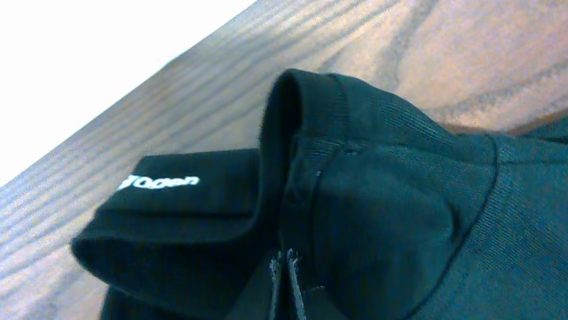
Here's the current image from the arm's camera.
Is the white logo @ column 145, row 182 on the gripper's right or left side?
left
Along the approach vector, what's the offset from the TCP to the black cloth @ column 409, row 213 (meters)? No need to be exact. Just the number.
0.02
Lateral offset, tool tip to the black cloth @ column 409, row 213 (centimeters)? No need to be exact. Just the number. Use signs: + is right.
5
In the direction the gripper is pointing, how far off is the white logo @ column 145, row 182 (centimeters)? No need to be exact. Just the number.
3
